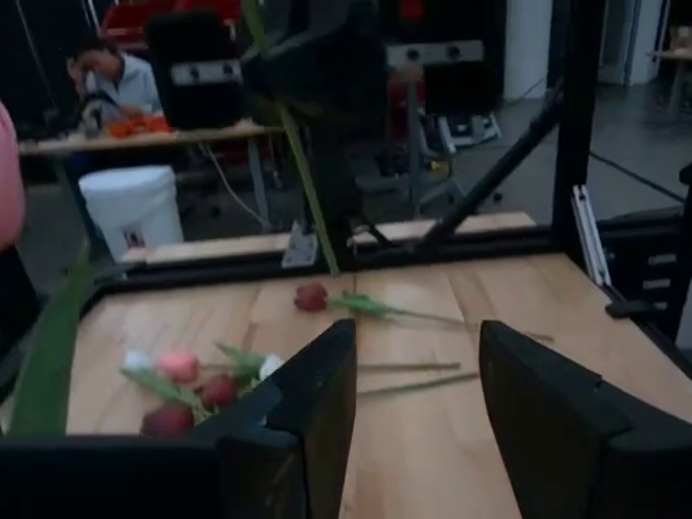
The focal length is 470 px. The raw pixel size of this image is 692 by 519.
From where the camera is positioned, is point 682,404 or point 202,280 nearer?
point 682,404

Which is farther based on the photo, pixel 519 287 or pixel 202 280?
pixel 202 280

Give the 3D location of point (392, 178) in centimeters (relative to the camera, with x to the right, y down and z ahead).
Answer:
(33.3, -57.0, 326.4)

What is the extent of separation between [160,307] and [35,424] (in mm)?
592

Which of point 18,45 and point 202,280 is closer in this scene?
point 202,280

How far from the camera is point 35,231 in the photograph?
3.653m

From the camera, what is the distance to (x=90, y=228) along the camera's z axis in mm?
3340

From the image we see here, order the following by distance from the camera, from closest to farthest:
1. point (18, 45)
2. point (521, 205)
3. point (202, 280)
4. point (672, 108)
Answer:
point (202, 280)
point (521, 205)
point (18, 45)
point (672, 108)

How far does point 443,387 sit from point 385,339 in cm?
10.7

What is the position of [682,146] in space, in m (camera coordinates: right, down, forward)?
(3.206, -1.080, 4.181)

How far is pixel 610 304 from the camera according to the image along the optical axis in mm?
564

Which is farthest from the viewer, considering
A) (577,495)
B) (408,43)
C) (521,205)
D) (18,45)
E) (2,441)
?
(18,45)

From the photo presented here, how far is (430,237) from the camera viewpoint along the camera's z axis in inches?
29.01

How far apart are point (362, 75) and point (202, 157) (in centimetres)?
350.1

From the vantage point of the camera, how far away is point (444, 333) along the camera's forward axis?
561mm

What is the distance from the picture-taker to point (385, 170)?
3291 millimetres

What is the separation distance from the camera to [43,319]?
14.5 centimetres

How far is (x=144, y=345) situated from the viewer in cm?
61.8

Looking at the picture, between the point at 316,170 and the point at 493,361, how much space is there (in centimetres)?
58.2

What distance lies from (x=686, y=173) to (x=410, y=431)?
641 mm

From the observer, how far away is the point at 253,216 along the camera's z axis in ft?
11.303

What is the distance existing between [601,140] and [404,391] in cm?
504.9

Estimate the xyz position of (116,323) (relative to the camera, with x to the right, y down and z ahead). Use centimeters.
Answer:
(-31.9, 9.0, 67.2)
